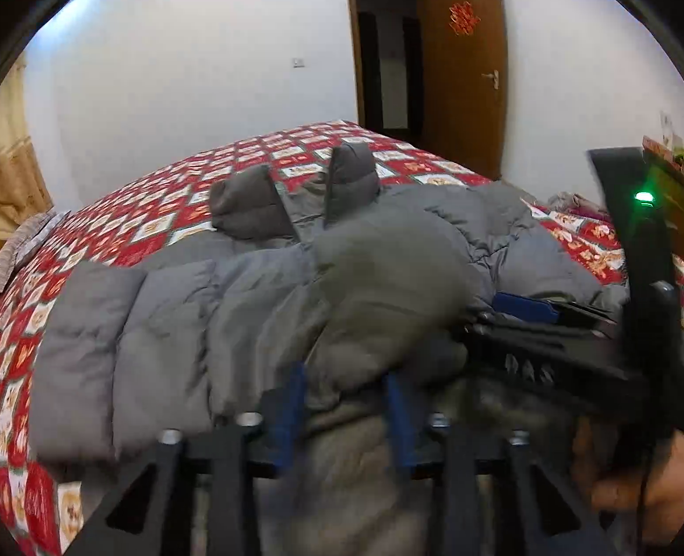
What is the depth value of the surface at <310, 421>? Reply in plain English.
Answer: Looks like 10.2 cm.
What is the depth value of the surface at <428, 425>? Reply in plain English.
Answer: Looks like 6.8 cm.
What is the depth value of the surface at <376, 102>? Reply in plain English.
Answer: Looks like 319.6 cm.
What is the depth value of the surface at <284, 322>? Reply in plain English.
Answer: Looks like 13.2 cm.
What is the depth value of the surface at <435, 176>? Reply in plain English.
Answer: Looks like 44.0 cm.
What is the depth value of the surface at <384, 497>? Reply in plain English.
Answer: Looks like 8.7 cm.
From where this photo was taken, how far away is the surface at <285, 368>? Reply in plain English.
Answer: About 11.4 cm.
